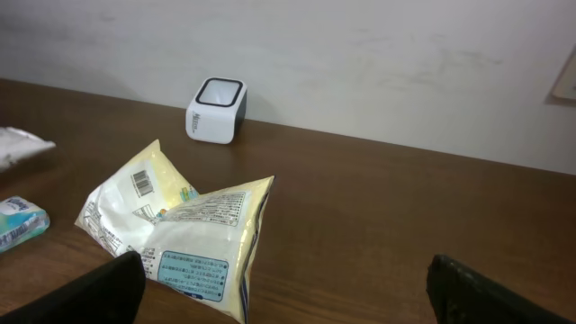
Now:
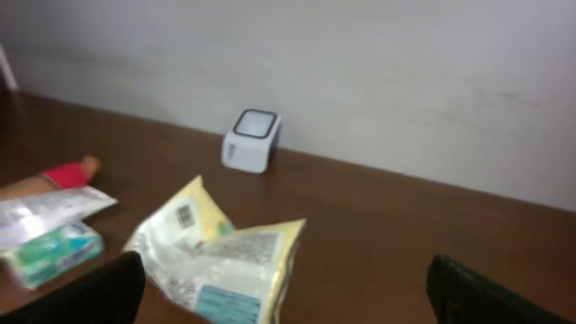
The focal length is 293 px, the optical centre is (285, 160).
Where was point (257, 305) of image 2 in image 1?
[225, 267]
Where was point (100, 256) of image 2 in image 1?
[47, 234]
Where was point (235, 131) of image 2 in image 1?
[198, 101]
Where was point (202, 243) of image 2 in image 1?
[164, 211]
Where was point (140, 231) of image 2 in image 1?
[90, 200]
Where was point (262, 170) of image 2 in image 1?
[229, 140]
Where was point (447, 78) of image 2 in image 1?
[413, 38]
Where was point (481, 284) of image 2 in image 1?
on the gripper
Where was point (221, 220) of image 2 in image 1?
[184, 186]
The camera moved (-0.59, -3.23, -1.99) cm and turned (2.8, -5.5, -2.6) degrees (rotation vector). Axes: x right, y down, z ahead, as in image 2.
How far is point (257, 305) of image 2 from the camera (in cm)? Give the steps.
Match in image 1: (225, 267)
Lens distortion: small
Without the rotation = (225, 267) rotated by (-2.8, 5.5, 2.6) degrees = (248, 279)
Parallax in y = 279 - 305 = -26 px
Pixels from centre = 279 - 160 = 119 px
Depth = (focal length · move down - pixels from centre · move ahead) / parallax = (293 · (-3.23) - 119 · (-1.99)) / (-26) = (-946.39 - (-236.81)) / (-26) = -709.58 / (-26) = 27.3 cm
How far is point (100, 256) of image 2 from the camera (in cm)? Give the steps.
Match in image 1: (47, 234)
Lens distortion: small
Without the rotation = (47, 234) rotated by (-2.8, 5.5, 2.6) degrees = (85, 234)
Parallax in y = 234 - 256 = -22 px
Pixels from centre = 234 - 160 = 74 px
Depth = (focal length · move down - pixels from centre · move ahead) / parallax = (293 · (-3.23) - 74 · (-1.99)) / (-22) = (-946.39 - (-147.26)) / (-22) = -799.13 / (-22) = 36.3 cm
